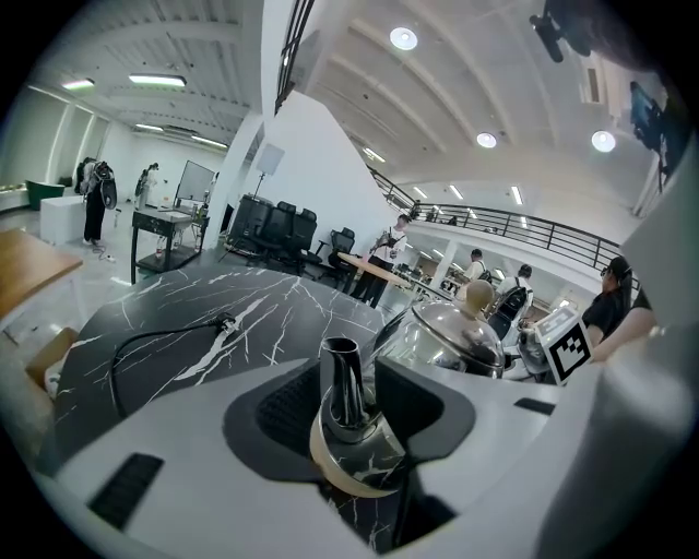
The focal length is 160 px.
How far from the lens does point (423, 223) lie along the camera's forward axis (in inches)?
211.29

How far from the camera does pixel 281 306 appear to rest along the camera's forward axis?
1.340 ft

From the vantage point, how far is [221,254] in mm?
2191

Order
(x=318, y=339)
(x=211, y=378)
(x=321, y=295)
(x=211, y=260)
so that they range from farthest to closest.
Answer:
(x=211, y=260) → (x=321, y=295) → (x=318, y=339) → (x=211, y=378)

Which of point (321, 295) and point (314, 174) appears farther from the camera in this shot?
point (314, 174)

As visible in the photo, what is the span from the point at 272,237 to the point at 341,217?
6.012 ft

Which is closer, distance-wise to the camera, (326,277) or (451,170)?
(326,277)

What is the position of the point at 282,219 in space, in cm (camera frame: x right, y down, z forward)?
(-117.2, -103.6, 266.2)

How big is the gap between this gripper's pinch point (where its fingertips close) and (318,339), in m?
0.265

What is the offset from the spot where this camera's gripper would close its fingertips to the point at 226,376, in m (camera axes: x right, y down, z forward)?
(-0.178, 0.080, 0.067)

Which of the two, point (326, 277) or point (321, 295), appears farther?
point (326, 277)

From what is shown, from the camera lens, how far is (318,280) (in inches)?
124.05

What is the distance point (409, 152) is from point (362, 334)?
27.424ft

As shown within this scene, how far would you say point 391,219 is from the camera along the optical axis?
4.635 m

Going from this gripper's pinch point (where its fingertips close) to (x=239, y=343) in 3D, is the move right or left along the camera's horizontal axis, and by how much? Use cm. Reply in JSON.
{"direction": "left", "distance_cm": 19.5}

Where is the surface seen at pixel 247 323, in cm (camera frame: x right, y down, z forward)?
(-20.4, 8.9, 29.4)

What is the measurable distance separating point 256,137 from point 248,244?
245.3cm

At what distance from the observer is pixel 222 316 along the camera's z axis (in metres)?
0.245

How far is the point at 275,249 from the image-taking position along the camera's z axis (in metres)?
2.324

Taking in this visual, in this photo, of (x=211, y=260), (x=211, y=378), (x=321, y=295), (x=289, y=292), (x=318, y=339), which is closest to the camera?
(x=211, y=378)

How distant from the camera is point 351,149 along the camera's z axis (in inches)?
132.18

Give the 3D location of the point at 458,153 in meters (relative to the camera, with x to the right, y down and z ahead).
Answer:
(4.031, -4.712, 4.607)

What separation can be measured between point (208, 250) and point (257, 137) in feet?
8.658

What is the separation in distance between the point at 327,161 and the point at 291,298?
3.908m

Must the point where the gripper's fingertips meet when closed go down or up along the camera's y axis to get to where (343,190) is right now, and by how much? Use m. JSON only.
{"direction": "up", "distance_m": 2.178}

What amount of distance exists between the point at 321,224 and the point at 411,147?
18.725ft

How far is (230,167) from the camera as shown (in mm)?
1920
